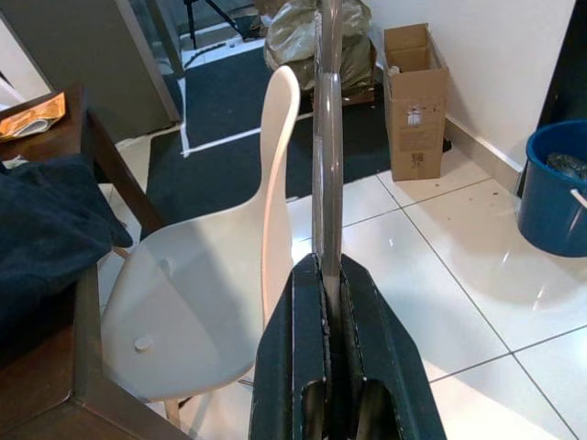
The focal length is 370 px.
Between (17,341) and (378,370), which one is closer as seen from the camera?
(378,370)

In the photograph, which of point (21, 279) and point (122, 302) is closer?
point (21, 279)

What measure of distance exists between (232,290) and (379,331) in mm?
639

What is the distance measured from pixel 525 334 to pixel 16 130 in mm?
1174

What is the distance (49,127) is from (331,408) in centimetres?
71.8

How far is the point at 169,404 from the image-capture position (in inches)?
31.56

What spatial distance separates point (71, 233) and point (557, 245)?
1165 mm

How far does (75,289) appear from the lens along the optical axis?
0.319m

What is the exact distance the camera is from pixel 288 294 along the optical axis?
3.31 inches

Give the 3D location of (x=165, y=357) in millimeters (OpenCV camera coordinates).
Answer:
(-215, 240, 623)

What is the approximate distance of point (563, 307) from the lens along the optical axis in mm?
938

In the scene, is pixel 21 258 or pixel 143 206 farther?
pixel 143 206

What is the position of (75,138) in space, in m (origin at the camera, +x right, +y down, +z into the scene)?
(-0.333, -0.117, 0.566)

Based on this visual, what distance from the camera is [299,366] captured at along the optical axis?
6.5cm

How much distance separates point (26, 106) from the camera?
735mm

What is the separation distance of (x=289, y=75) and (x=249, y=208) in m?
0.397

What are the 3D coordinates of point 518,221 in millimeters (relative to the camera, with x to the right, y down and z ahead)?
(698, 19, 1137)

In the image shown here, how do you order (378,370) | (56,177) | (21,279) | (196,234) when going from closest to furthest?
1. (378,370)
2. (21,279)
3. (56,177)
4. (196,234)

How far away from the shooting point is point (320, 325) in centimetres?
7.2

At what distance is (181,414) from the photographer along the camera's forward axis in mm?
942

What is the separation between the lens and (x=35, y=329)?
0.295 m

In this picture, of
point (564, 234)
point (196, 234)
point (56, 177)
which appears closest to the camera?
point (56, 177)
